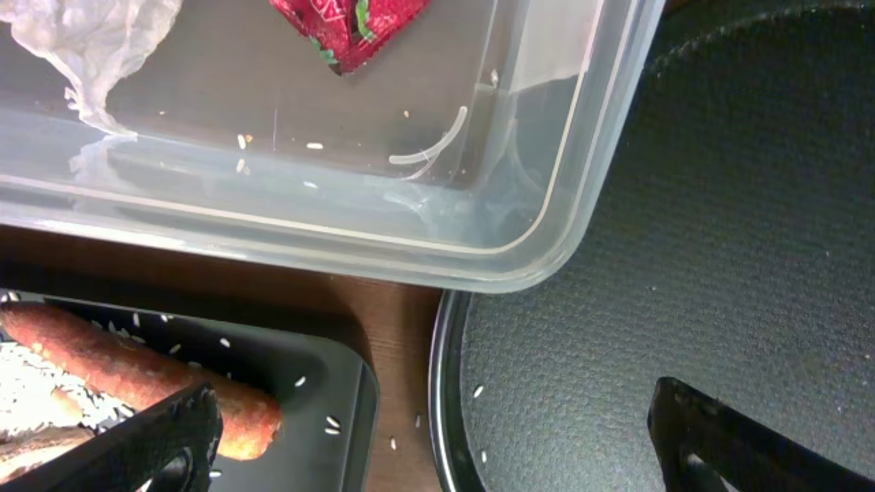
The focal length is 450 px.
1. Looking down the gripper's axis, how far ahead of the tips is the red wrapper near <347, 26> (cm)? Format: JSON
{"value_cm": 11.4}
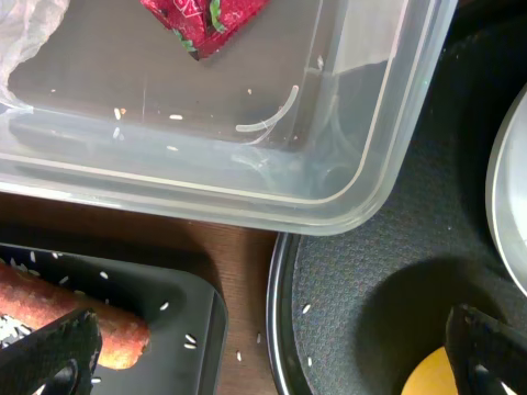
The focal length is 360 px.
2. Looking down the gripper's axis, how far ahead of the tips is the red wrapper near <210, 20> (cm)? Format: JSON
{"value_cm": 11.4}
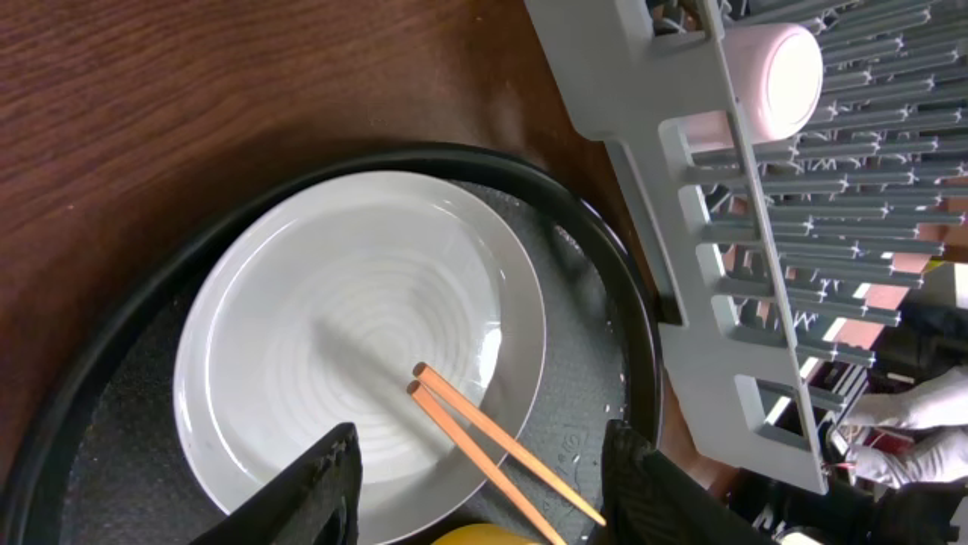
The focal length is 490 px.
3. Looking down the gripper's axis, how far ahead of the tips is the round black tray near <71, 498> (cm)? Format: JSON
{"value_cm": 6.3}
